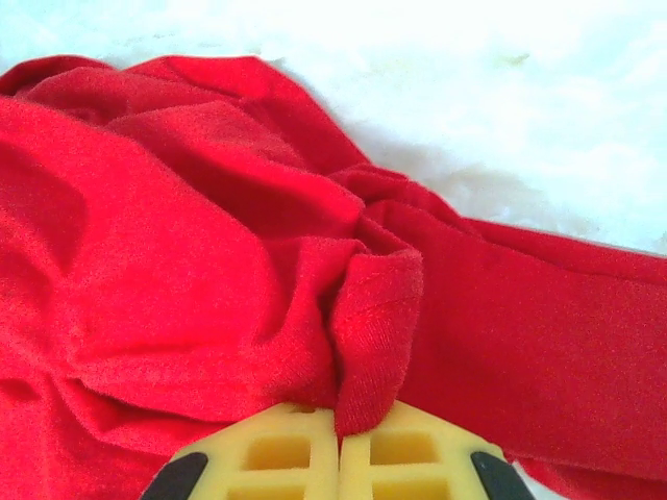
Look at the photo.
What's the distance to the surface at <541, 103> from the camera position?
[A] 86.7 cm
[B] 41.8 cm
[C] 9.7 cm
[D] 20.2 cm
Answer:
[D]
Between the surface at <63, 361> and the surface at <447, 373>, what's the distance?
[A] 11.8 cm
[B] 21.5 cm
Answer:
[A]
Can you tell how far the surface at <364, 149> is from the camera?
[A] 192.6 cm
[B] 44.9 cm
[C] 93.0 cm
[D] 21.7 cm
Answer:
[D]
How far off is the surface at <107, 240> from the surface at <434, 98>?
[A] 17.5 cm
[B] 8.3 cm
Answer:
[A]
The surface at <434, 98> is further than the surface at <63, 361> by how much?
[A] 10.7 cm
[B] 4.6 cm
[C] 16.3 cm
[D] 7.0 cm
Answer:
[A]
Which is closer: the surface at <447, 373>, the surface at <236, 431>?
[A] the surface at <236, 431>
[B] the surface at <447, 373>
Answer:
[A]
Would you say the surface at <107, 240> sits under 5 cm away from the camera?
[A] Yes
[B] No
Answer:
[B]
